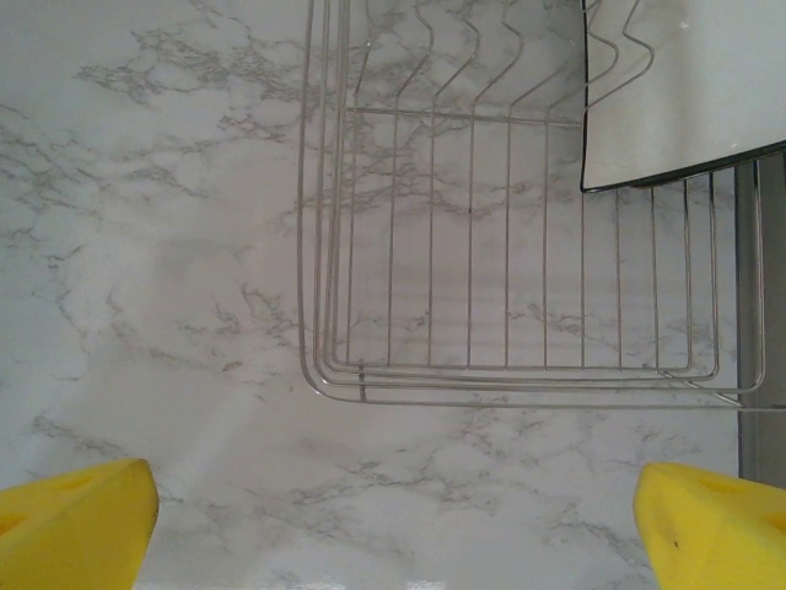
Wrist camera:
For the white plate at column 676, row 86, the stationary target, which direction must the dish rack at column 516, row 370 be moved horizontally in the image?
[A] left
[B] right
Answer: [B] right
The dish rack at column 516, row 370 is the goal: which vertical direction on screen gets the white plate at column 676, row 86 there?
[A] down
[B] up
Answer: [A] down
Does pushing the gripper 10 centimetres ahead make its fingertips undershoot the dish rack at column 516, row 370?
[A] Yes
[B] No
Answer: [A] Yes
